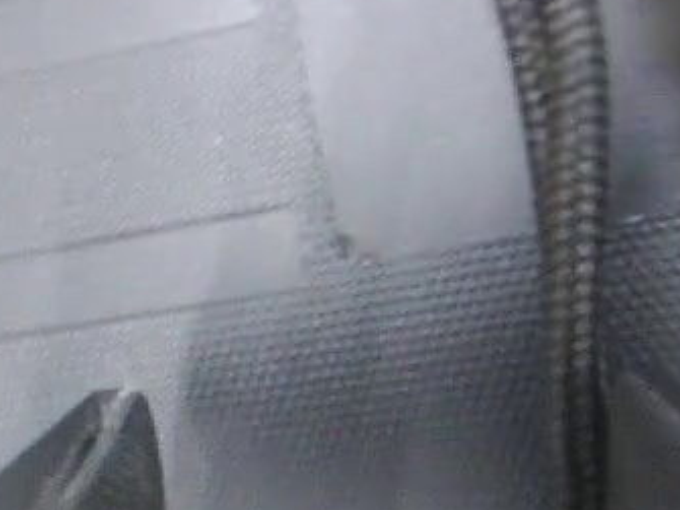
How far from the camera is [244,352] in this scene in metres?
0.193

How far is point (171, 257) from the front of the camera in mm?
195

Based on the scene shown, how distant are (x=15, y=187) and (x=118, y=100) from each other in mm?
29

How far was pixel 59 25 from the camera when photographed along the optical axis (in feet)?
0.640

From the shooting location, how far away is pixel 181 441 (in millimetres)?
199

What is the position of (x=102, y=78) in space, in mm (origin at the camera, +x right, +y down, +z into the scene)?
(-46, -34, 194)

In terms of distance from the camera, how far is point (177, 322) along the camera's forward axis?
0.645ft

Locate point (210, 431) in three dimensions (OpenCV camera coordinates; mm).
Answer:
(-25, 35, 197)

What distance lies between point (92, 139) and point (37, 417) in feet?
0.191

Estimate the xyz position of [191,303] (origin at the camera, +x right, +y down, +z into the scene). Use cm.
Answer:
(-2.9, 0.9, 19.5)

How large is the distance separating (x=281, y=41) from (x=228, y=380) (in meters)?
0.066

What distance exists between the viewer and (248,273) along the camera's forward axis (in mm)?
191

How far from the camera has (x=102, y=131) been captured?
195 mm

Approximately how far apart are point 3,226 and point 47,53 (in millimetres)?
36

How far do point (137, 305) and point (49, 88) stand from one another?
0.046 meters

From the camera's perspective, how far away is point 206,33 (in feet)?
0.613

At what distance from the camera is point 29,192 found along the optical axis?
0.661 feet
